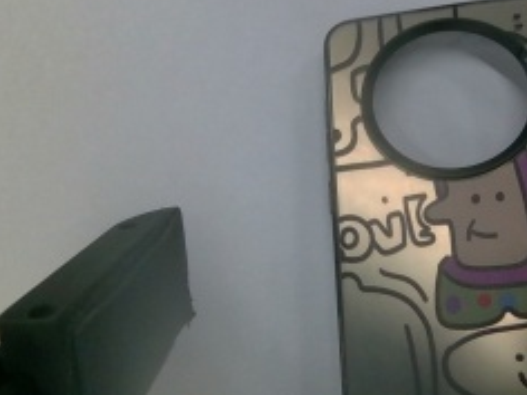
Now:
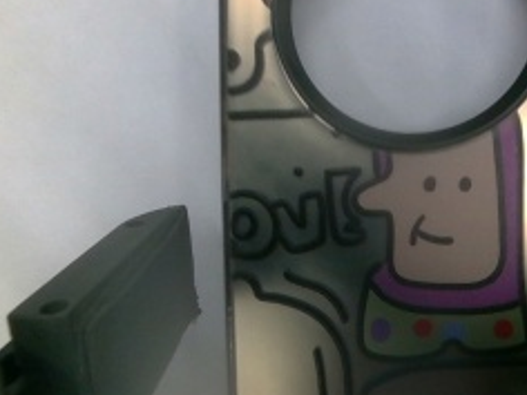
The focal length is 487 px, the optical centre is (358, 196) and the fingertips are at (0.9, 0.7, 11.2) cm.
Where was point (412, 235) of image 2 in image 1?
[468, 233]
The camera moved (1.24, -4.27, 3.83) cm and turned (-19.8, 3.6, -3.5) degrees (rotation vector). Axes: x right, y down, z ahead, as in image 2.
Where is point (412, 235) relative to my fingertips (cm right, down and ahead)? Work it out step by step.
Same point in image 1: (468, 233)
Lens distortion: small
Without the rotation = (468, 233) rotated by (19.8, -3.6, 3.5) degrees = (442, 68)
Shift in y = 68 - 235 = -167 px
Pixels from centre = 68 - 196 = -128 px
Depth = (focal length * move down - pixels from centre * move ahead) / shift = (487 * (-4.27) - (-128) * 3.83) / (-167) = (-2079.49 - (-490.24)) / (-167) = -1589.25 / (-167) = 9.5 cm
Right of the camera = (x - centre x) * depth / focal length = (412 - 358) * 9.5 / 487 = 1.1 cm
Down from the camera = (y - centre y) * depth / focal length = (235 - 196) * 9.5 / 487 = 0.8 cm
Offset = (right, down, depth) - fingertips = (1.1, 0.8, 9.5) - (0.9, 0.7, 11.2) = (0.2, 0.1, -1.7) cm
Would the fingertips close on that exact spot? yes
